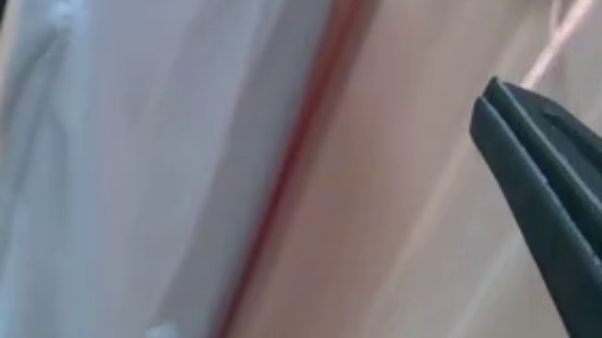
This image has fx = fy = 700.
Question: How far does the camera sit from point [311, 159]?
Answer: 74.2 centimetres or so.

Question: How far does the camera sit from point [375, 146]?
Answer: 69.9 centimetres or so.

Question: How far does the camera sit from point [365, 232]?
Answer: 72.3 centimetres or so.

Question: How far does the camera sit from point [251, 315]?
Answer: 83.4 centimetres or so.

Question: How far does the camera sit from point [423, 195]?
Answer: 68.0 centimetres or so.

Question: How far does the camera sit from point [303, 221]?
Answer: 76.4 centimetres or so.

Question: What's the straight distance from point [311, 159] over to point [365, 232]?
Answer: That's roughly 9.2 centimetres.

